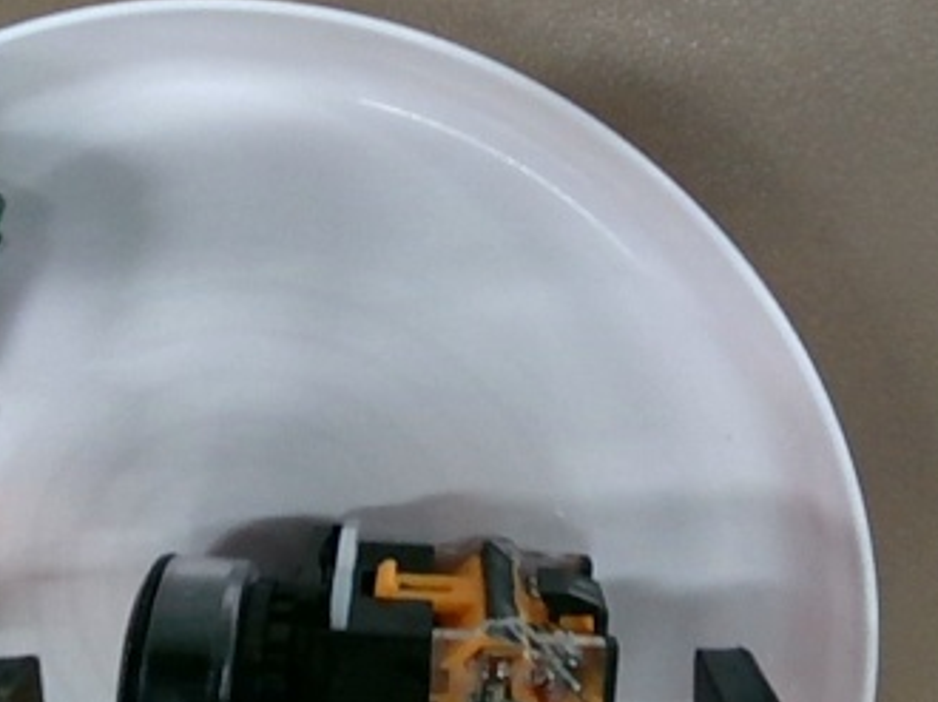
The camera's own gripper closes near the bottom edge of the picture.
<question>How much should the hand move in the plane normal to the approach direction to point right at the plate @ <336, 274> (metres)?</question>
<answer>left 0.005; up 0.059</answer>
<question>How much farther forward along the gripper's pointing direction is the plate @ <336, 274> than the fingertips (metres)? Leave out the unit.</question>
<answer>0.008</answer>
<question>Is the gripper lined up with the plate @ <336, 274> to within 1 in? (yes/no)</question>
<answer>no</answer>
